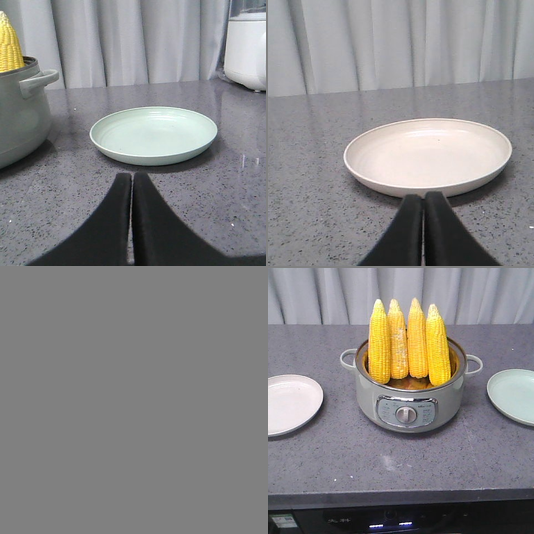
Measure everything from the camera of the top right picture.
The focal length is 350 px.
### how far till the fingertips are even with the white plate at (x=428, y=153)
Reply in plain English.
30.0 centimeters or so.

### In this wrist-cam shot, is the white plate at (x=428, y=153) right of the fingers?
Yes.

